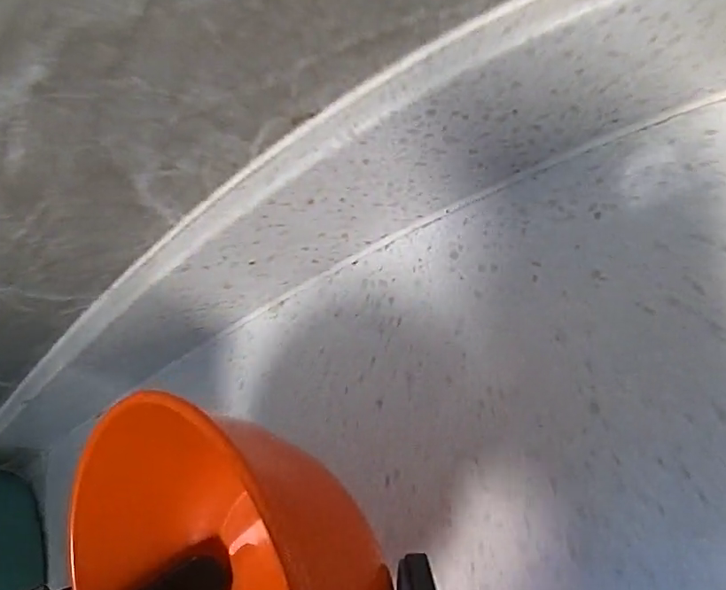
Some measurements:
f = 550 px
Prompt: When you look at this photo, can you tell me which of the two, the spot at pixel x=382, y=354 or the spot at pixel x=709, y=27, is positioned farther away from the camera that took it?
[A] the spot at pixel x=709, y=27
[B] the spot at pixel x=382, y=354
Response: B

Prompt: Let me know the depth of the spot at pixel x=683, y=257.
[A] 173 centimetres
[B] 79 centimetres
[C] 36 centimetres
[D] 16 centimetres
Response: D

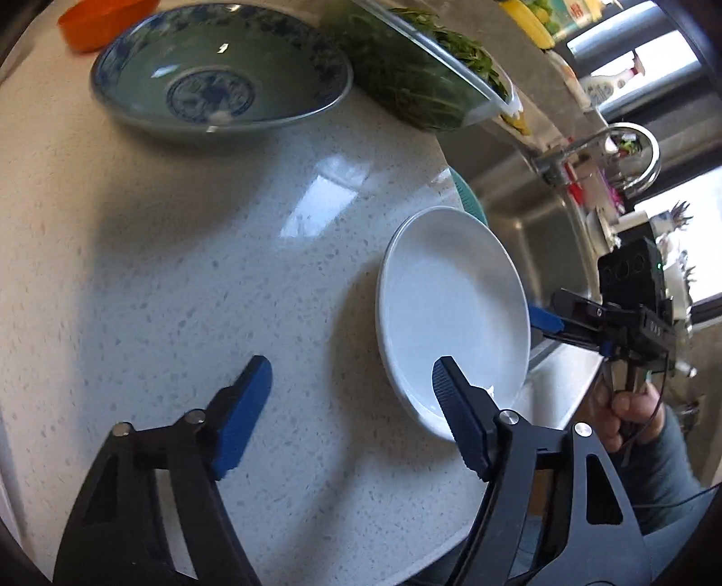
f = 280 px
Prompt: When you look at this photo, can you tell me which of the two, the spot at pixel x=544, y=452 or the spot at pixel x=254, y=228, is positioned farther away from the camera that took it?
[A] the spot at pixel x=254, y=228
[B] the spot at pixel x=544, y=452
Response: A

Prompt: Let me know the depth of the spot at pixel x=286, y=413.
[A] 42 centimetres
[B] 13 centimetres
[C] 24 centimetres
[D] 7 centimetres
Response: B

